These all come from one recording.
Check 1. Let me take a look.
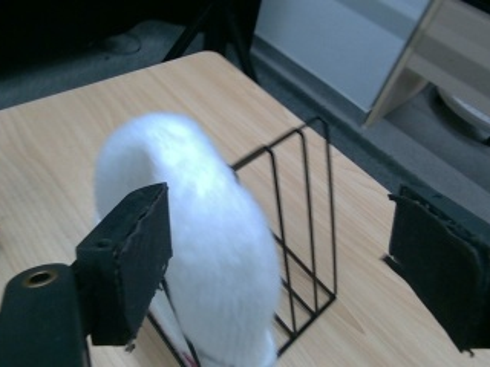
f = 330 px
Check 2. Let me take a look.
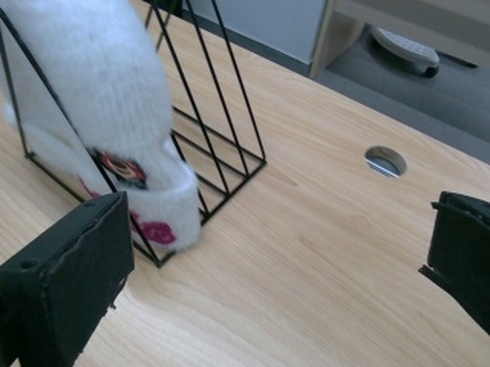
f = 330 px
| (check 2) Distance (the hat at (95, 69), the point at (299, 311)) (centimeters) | 22.2 |
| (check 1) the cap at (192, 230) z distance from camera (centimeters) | 14.9 |
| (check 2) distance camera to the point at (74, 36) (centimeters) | 18.1 |
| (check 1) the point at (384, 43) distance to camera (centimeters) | 121.9 |
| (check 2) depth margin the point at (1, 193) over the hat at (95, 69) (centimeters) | 12.5 |
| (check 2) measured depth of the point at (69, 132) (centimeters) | 22.2 |
